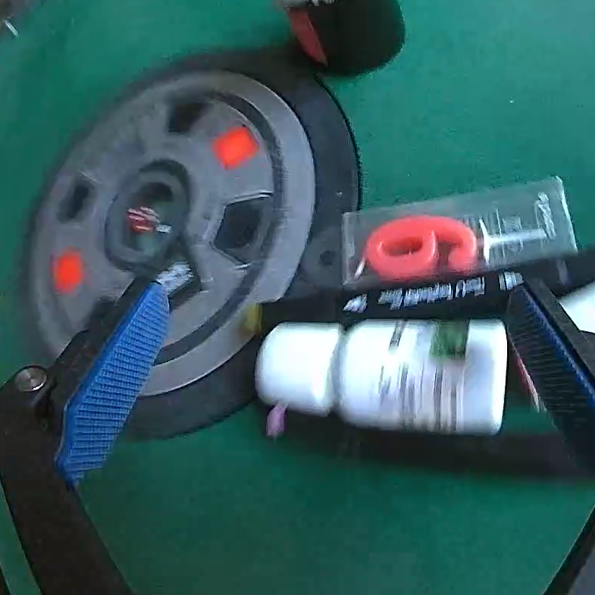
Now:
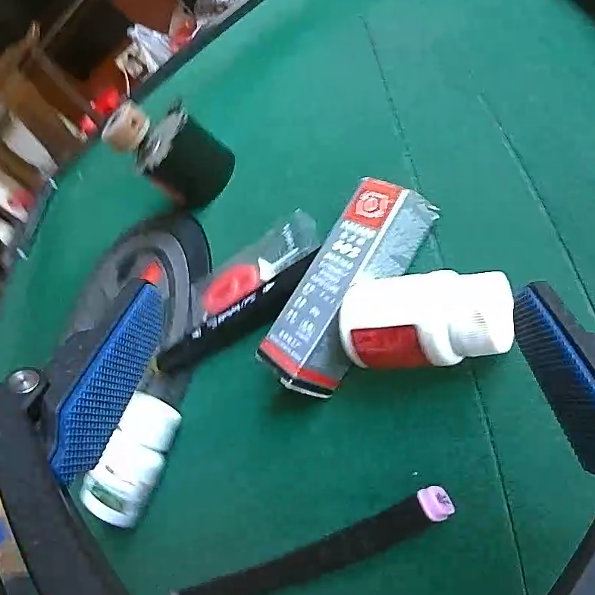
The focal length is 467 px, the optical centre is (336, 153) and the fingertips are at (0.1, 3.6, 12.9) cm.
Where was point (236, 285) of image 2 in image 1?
[432, 246]
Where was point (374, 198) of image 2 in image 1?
out of view
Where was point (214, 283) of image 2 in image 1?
[387, 228]
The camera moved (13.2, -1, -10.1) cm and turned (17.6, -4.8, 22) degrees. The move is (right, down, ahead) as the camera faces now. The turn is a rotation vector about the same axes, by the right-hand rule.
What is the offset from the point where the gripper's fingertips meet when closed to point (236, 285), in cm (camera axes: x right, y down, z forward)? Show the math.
Same point in image 1: (432, 246)
Lens distortion: small
Corrected for the turn = (432, 246) rotated by (-17.6, 4.8, -22) degrees = (547, 352)
Disparity in x = 547 - 236 = 311 px
Pixels from centre = 547 - 336 = 211 px
Depth = (focal length * move right - pixels from centre * move ahead) / disparity = (467 * 13.2 - 211 * (-10.1)) / 311 = (6164.4 - (-2131.1)) / 311 = 8295.5 / 311 = 26.7 cm
Right of the camera: about -6.0 cm
Down from the camera: about 7.9 cm
Offset = (right, down, depth) - fingertips = (-6.0, 7.9, 26.7) - (0.1, 3.6, 12.9) = (-6.1, 4.3, 13.8) cm
If I closed now, would that point be between the fingertips? no
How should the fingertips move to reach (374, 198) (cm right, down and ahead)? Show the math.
Same point in image 1: out of view, so can't triangulate
Estimated depth: about 21.2 cm
Right of the camera = (x - centre x) * depth / focal length = (374 - 336) * 21.2 / 467 = 1.7 cm
Down from the camera = (y - centre y) * depth / focal length = (198 - 153) * 21.2 / 467 = 2.0 cm
Offset = (right, down, depth) - fingertips = (1.7, 2.0, 21.2) - (0.1, 3.6, 12.9) = (1.6, -1.6, 8.3) cm
If I closed now, would that point be between the fingertips? no
